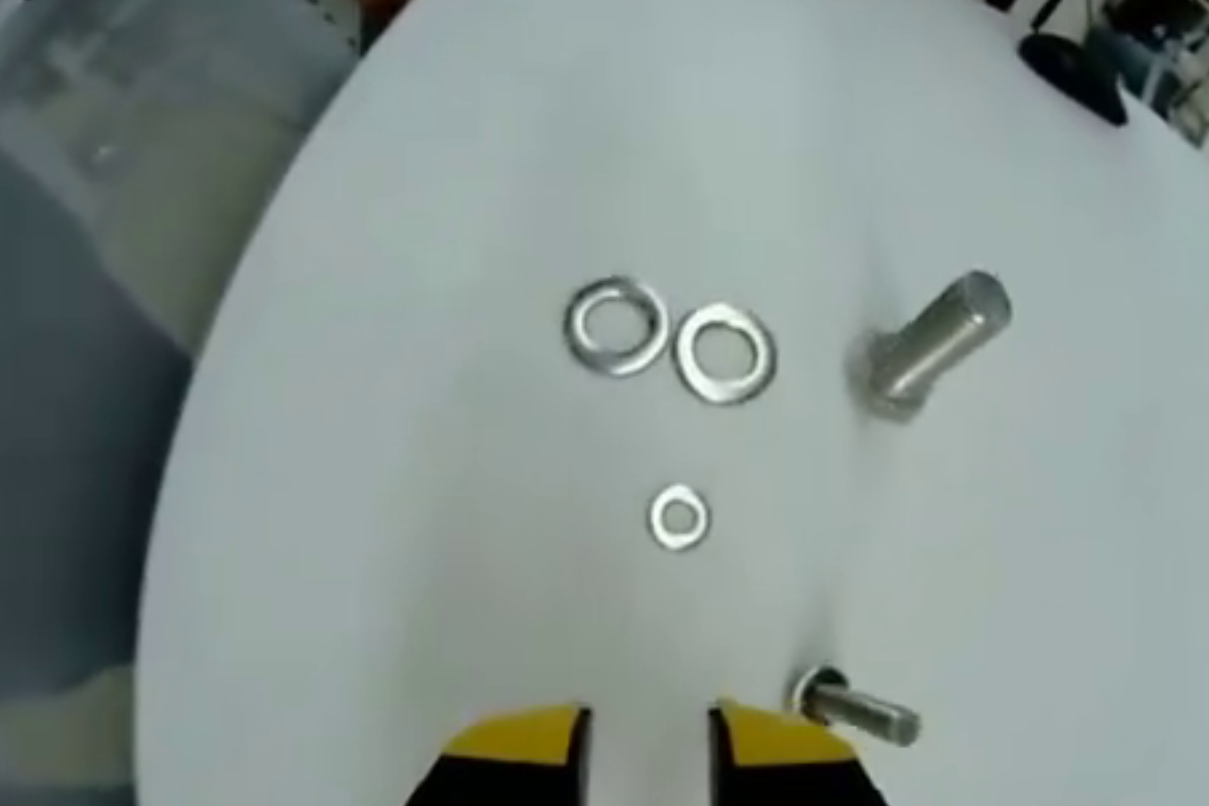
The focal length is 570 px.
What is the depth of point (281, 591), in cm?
15.9
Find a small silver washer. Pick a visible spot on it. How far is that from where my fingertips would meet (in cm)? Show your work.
Where the fingertips would meet: at (646, 718), depth ≈ 12.5 cm
Small silver washer: at (713, 316), depth ≈ 18.7 cm
Forward = object depth - fingertip depth = 18.7 - 12.5 = 6.2 cm
Right of the fingertips ≈ 2.5 cm
Down from the fingertips ≈ -11.1 cm
Straight-line distance = sqrt(forward^2 + right^2 + down^2) = sqrt(6.2^2 + 2.5^2 + (-11.1)^2) = 13.0 cm
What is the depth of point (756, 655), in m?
0.163
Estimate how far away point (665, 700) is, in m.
0.158
